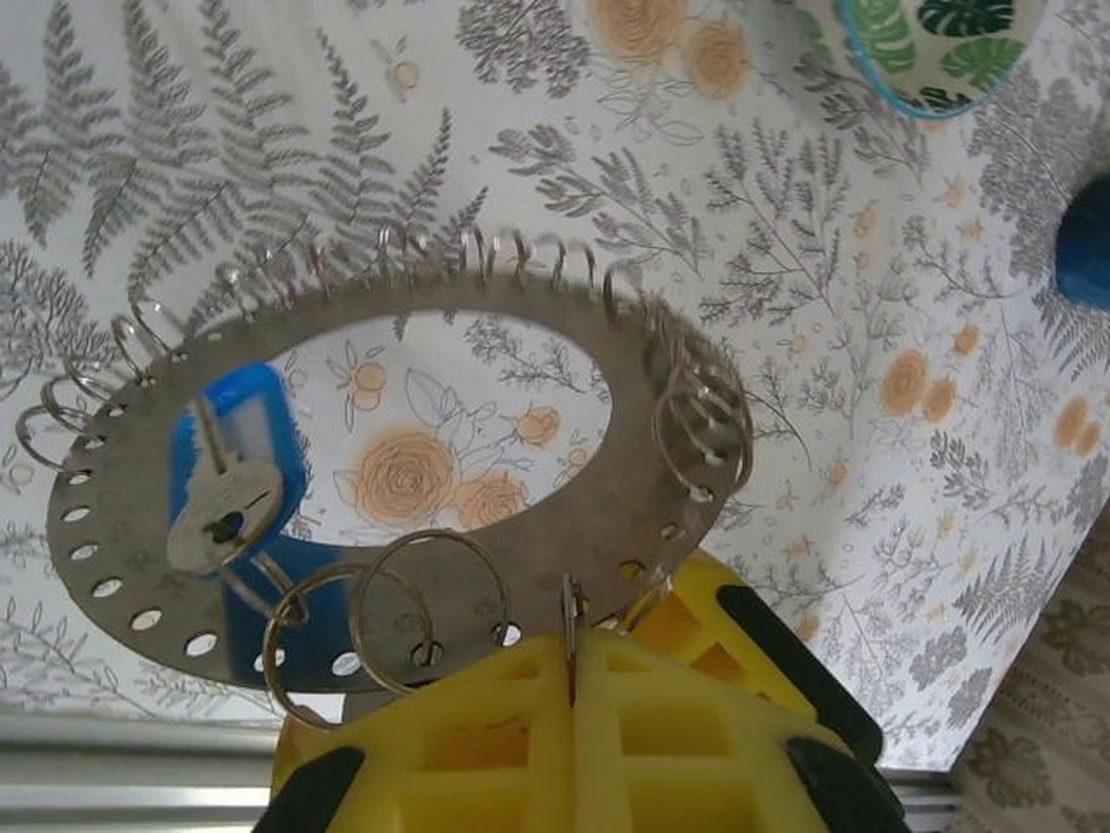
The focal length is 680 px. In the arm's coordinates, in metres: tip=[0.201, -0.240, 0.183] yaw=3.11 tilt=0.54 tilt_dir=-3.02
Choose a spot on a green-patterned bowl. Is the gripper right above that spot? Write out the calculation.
Green-patterned bowl: at (933, 56)
Going straight down, the gripper lands at: (316, 367)
Offset right in the picture ≈ 0.254 m
Offset up in the picture ≈ 0.101 m
Picture right, in the arm's axes = (cos(yaw), sin(yaw)) = (cos(3.11), sin(3.11)) = (-1.000, 0.032)
Picture up, in the arm's axes = (-sin(yaw), cos(yaw)) = (-0.032, -1.000)
Move = offset right * picture right + offset up * picture up = 0.254 * (-1.000, 0.032) + 0.101 * (-0.032, -1.000) = (-0.257, -0.093) m
Goal = tip + move = (0.201, -0.240) + (-0.257, -0.093) = (-0.056, -0.333) m
Distance to move = sqrt((-0.257)^2 + (-0.093)^2) = 0.273 m
Lined up (within 0.02 m)? 0.273 >= 0.02, so no
